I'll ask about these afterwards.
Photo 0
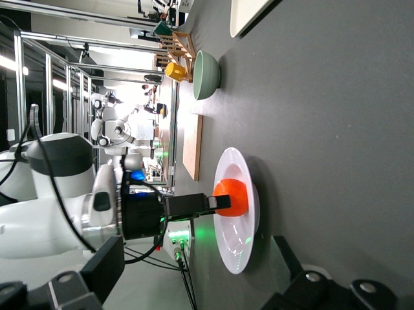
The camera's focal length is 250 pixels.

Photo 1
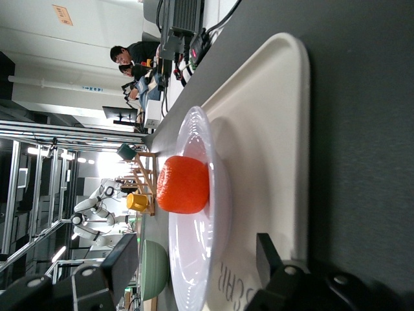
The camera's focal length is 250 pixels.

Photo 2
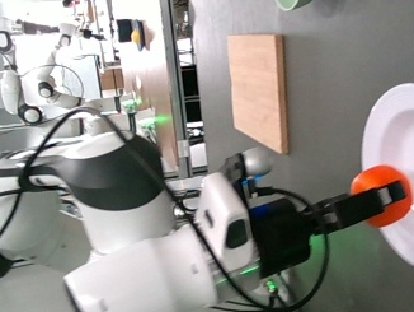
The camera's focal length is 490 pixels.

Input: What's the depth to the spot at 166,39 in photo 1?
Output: 55.1 centimeters.
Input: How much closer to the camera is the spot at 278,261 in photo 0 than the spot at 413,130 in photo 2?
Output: 44.5 centimeters.
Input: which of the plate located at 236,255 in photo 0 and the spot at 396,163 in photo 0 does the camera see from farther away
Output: The plate located at 236,255 in photo 0.
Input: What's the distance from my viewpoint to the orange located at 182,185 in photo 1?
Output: 27.2 centimeters.
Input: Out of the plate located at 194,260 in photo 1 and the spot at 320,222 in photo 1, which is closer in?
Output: The spot at 320,222 in photo 1.
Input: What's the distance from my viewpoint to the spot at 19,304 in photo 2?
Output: 137.1 centimeters.
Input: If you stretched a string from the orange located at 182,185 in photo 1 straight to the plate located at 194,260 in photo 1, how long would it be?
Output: 10.1 centimeters.
